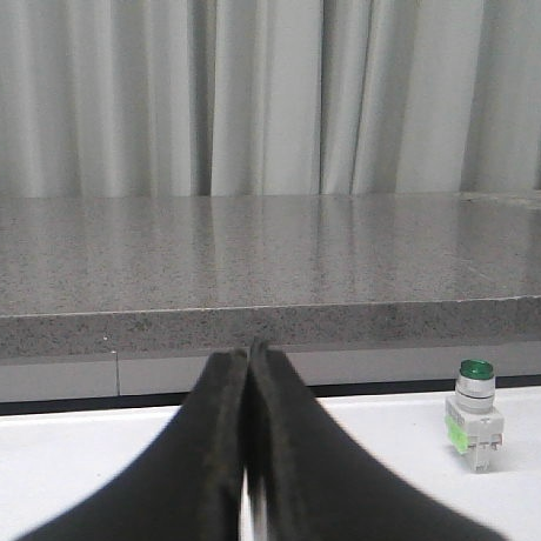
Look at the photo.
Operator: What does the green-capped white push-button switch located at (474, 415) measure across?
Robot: roughly 4.0 centimeters
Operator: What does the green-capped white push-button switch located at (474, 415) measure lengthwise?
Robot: roughly 8.5 centimeters
